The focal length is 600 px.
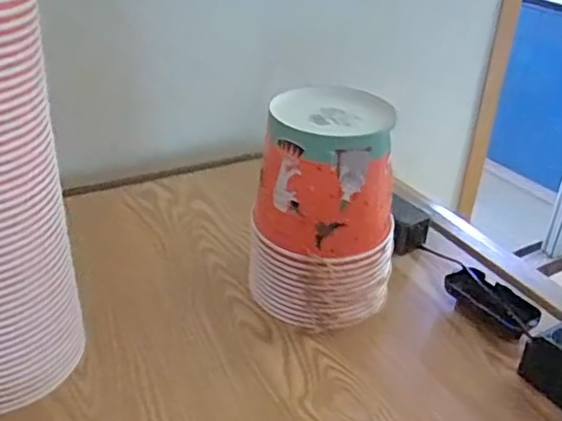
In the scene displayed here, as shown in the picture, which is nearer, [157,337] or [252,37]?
[157,337]

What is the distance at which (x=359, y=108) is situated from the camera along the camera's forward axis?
63.7 cm

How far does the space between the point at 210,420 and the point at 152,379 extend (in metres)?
0.086

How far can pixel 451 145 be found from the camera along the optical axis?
2.177 m

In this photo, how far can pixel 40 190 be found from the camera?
0.531 meters

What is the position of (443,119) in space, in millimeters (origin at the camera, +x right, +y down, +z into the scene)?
(574, -321, 2119)

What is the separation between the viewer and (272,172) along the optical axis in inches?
23.77

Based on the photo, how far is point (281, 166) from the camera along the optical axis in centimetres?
59.2

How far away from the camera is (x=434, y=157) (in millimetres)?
2233

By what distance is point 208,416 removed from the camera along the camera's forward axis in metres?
0.558

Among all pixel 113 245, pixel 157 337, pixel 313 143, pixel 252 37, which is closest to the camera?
pixel 313 143

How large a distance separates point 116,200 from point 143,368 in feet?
1.095

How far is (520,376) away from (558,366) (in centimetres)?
4.2

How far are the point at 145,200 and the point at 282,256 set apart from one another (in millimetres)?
326

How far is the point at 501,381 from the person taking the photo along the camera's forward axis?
61.2 centimetres

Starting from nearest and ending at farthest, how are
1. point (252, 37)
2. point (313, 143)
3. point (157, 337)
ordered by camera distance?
point (313, 143), point (157, 337), point (252, 37)

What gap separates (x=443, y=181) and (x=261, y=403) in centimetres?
182.7

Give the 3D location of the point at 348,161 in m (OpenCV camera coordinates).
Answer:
(0.064, -0.047, 0.566)

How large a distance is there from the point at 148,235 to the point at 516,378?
1.595 ft

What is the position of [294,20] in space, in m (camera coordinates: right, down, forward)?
(0.041, -0.596, 1.880)

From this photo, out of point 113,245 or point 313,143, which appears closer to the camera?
point 313,143

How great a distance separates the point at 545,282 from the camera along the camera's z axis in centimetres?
77.7

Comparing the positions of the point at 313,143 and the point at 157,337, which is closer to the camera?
the point at 313,143
